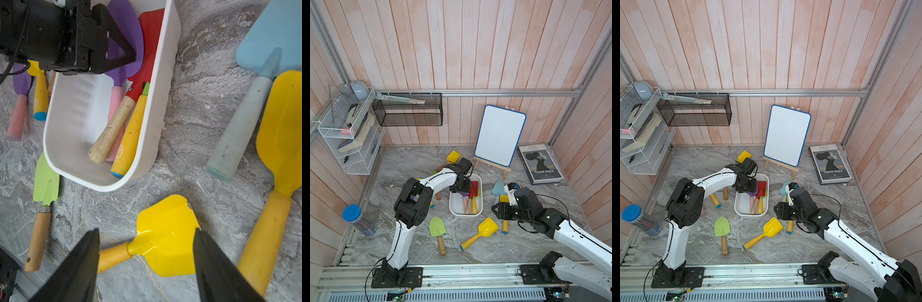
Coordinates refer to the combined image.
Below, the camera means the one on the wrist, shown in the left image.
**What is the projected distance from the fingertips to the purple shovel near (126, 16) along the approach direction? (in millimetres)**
237

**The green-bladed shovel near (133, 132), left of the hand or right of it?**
left

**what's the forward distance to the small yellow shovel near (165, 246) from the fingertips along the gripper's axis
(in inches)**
3.0

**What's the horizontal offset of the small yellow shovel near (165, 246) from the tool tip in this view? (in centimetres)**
2.0 right

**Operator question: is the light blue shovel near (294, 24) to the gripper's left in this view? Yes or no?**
no

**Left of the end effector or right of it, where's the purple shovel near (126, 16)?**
left

